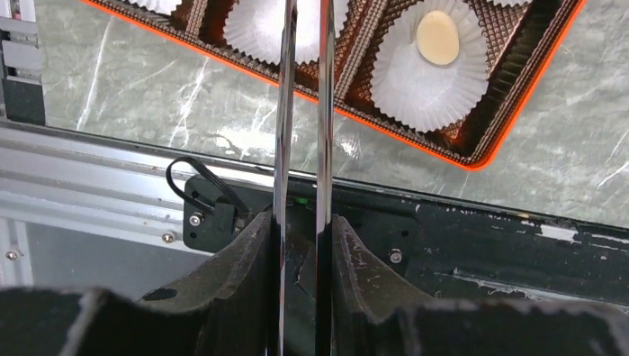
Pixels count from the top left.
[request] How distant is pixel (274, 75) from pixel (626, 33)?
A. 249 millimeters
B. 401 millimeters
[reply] A
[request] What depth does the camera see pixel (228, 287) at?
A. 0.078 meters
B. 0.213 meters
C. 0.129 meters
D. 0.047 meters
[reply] A
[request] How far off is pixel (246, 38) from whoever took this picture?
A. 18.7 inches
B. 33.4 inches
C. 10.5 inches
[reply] C
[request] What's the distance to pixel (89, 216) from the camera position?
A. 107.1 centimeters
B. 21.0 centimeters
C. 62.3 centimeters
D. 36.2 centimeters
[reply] D
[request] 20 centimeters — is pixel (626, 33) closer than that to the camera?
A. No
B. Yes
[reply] A
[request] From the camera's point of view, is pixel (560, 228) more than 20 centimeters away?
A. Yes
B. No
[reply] A
